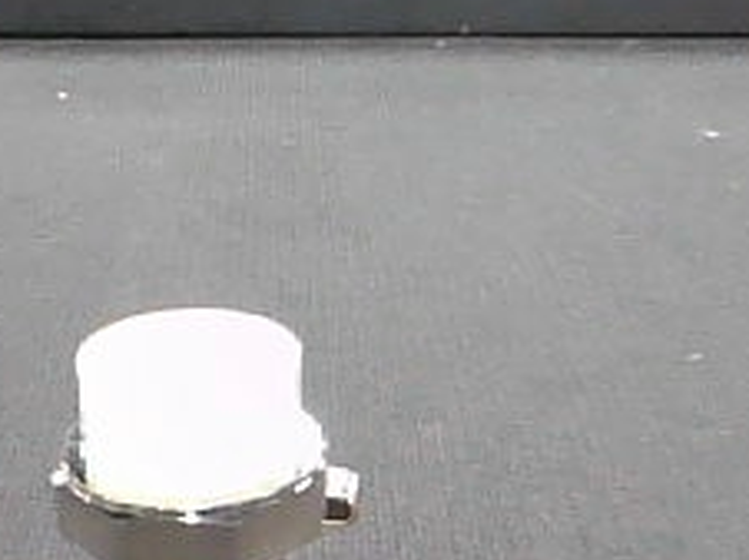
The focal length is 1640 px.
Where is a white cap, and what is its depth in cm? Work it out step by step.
Location: (190, 409)
Edge pixels: (82, 413), (301, 404)
Span in pixels = sqrt((301 - 82)**2 + (413 - 404)**2) = 219 px
Physical span ~ 4.2 cm
Distance = focal length * physical span / span in pixels = 1640 * 4.2 / 219 = 31.5 cm
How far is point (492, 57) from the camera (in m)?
0.847
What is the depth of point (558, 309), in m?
0.546
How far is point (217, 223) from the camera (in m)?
0.629
